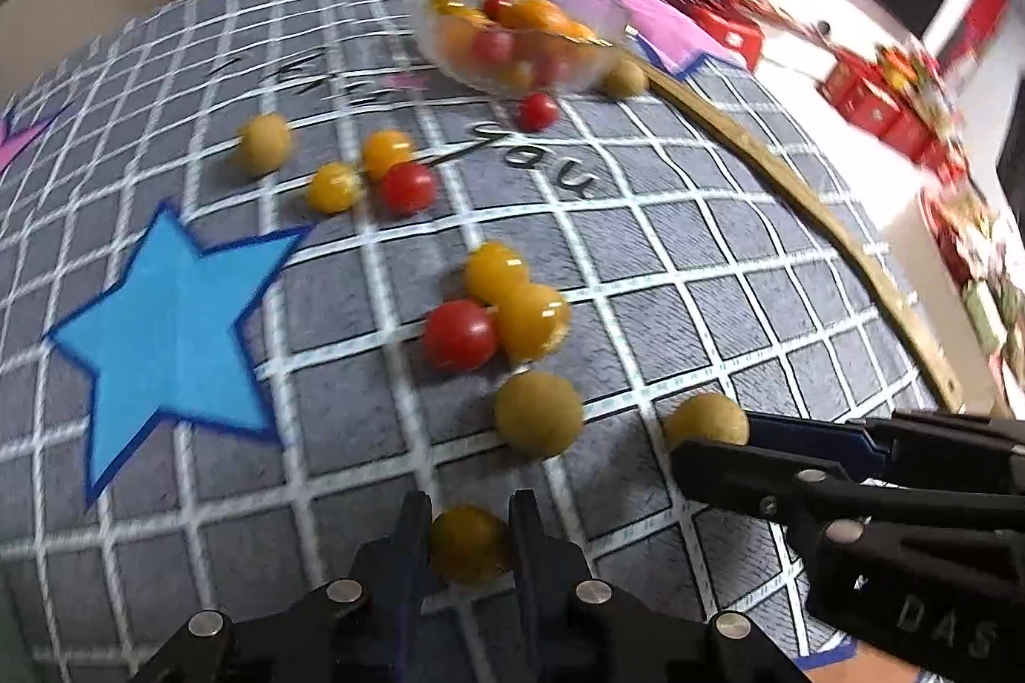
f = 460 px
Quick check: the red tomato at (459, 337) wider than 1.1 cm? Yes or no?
yes
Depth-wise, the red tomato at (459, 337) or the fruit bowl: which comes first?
the red tomato
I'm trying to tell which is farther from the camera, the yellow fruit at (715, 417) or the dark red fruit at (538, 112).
the dark red fruit
